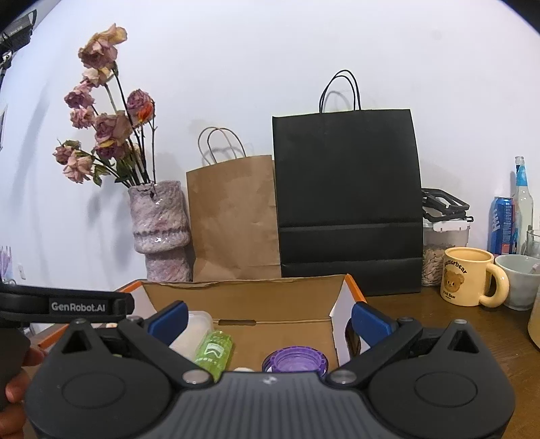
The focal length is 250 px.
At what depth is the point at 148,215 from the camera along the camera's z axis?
48.0 cm

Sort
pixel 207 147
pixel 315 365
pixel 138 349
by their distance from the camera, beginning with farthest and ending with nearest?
pixel 207 147
pixel 315 365
pixel 138 349

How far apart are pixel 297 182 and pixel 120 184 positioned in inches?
21.30

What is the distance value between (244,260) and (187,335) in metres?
0.242

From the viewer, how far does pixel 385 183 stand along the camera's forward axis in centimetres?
38.0

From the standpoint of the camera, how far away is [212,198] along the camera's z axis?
516 mm

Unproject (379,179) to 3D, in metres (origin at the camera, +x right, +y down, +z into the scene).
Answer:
(0.182, -0.109, 0.382)

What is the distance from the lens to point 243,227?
0.495 meters

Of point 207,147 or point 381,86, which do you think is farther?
point 207,147

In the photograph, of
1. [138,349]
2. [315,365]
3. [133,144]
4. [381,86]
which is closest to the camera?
[138,349]

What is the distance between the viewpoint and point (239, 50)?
0.477 meters

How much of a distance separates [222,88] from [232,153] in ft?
0.560

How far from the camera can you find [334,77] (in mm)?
433

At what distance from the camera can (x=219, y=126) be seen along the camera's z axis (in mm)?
533

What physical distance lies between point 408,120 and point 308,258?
306mm

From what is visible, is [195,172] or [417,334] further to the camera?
[195,172]

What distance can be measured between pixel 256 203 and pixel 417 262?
0.323 m

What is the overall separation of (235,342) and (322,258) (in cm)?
20.8

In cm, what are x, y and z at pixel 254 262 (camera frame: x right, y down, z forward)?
(-3.3, 3.6, 49.3)

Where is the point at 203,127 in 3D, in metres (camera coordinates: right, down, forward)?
(-0.163, -0.280, 0.542)

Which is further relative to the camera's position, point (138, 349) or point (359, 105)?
point (359, 105)

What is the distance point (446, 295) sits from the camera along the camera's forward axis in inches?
13.42

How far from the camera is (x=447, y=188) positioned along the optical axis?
0.453 meters
